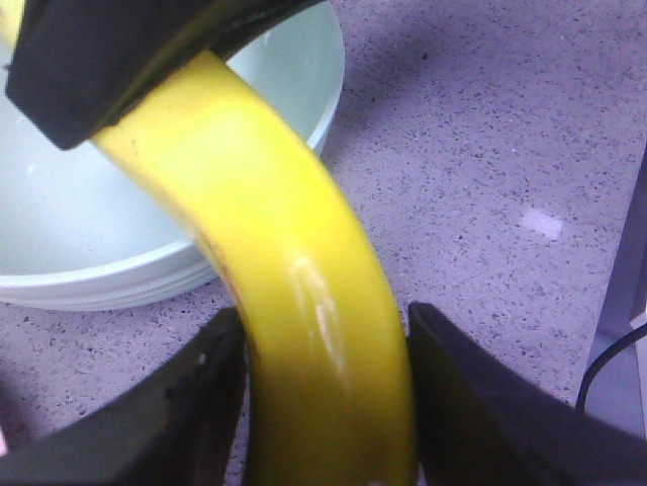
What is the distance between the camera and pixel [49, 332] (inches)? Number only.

9.1

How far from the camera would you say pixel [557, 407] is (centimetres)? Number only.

7.1

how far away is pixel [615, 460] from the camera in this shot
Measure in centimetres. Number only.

5.5

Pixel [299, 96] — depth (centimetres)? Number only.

25.0

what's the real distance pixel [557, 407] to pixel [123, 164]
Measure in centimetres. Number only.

9.2

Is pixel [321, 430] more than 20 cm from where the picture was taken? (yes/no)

no

